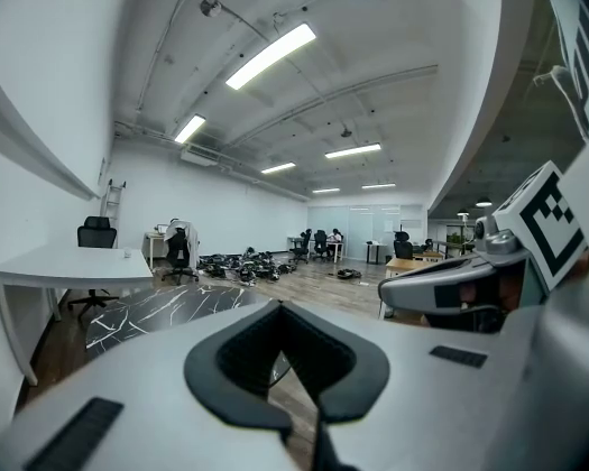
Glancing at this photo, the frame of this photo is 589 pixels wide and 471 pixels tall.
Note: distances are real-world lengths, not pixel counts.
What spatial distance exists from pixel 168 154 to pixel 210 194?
163.6cm

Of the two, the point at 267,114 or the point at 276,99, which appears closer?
the point at 276,99

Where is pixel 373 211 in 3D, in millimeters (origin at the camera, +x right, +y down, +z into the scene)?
(3030, -891, 6204)

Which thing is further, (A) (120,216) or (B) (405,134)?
(B) (405,134)

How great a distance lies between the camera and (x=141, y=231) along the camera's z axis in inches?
120.20

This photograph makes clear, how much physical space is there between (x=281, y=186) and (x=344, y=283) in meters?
4.41

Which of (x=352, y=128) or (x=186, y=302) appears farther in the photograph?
(x=352, y=128)

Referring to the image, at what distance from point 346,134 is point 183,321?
3.47 m

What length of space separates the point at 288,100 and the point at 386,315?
3780 millimetres

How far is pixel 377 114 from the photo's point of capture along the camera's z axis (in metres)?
2.97

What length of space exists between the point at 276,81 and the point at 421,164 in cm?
553.2

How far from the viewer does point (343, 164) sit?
5.66 metres

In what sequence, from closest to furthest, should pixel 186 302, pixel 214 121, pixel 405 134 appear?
pixel 186 302 < pixel 214 121 < pixel 405 134

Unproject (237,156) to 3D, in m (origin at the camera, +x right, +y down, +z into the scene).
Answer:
(-1.711, -2.391, 4.575)

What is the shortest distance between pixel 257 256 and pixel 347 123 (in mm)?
4605

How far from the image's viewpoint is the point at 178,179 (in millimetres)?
3715

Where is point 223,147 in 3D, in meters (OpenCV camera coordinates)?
(-1.901, -2.392, 3.970)

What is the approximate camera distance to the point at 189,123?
2.17m

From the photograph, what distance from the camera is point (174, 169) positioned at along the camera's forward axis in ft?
11.73

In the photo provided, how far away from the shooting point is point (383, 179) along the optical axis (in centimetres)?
606.8

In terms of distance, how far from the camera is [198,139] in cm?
350.0

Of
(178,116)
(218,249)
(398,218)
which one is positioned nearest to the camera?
(178,116)

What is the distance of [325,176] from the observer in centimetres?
657.5
